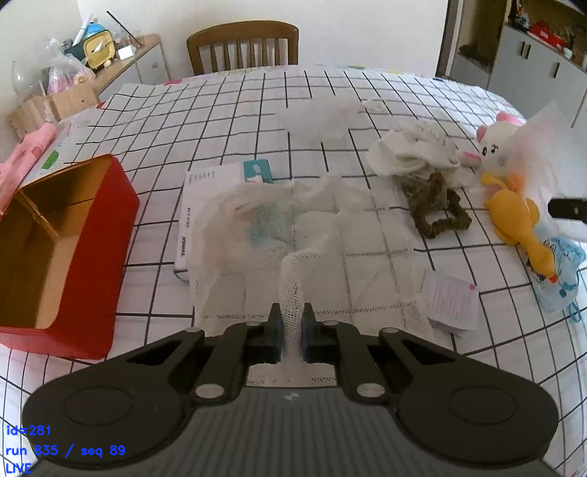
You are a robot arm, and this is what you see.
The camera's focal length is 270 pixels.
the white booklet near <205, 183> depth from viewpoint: 24.2cm.
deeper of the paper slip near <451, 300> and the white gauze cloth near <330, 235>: The white gauze cloth.
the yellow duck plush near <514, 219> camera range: 20.3cm.
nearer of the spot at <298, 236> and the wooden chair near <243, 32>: The spot at <298, 236>.
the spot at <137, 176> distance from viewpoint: 29.2cm.
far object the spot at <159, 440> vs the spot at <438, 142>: The spot at <438, 142>.
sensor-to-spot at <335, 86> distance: 41.0cm.
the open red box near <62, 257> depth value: 23.2cm.
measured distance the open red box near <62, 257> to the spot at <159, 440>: 30.5cm.
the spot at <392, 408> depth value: 5.1cm.
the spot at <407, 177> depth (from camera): 24.5cm.
